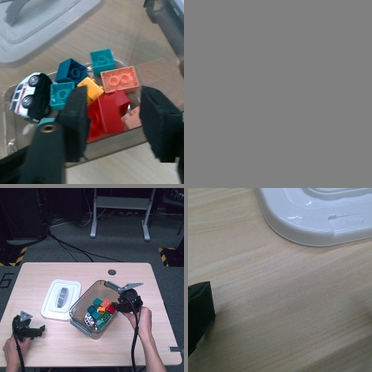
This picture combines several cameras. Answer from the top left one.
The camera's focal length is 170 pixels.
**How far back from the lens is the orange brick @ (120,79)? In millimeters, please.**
242 mm

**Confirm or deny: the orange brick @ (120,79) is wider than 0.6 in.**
yep

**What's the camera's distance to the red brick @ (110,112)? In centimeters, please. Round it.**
21 cm

